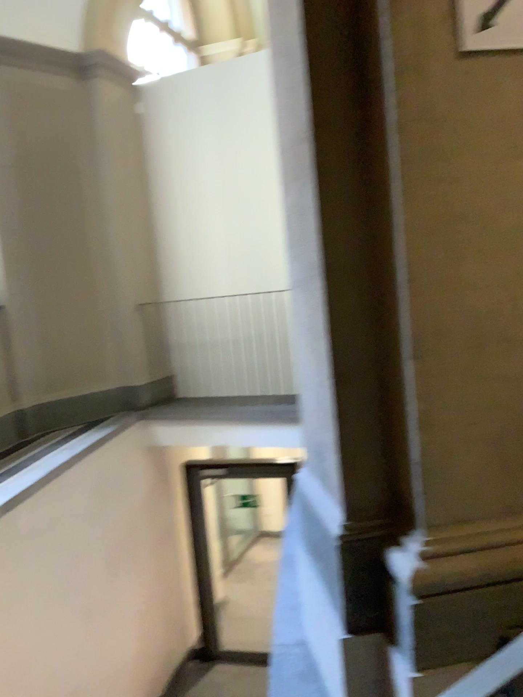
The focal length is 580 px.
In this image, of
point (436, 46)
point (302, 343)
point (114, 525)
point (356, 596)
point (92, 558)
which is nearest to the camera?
point (436, 46)

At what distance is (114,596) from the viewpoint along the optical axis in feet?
15.6

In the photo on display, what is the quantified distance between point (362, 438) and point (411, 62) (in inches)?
43.0

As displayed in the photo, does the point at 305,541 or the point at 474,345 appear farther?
the point at 305,541

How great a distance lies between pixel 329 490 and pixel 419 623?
0.46 meters

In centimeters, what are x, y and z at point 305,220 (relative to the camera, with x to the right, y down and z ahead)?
(13, -39, 182)

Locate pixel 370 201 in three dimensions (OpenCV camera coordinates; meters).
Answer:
(0.32, -0.44, 1.75)

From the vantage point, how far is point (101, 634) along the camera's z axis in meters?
4.49

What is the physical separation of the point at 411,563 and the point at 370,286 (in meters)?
0.81

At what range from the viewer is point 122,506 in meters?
4.93

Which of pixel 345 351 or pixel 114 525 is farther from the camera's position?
pixel 114 525

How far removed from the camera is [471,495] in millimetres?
1710

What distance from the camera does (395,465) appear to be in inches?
70.8

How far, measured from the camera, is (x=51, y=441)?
4508 mm

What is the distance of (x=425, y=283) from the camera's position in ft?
5.36

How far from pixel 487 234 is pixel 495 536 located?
34.3 inches

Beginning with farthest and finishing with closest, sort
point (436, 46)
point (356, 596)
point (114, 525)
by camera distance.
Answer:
1. point (114, 525)
2. point (356, 596)
3. point (436, 46)

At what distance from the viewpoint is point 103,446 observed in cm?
459

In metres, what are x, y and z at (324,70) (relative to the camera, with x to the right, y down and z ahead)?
(0.18, -0.81, 1.72)

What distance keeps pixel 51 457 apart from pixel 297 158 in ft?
9.81

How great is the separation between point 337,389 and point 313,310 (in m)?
0.27

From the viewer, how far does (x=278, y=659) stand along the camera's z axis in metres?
2.42

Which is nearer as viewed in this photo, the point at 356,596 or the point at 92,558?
the point at 356,596
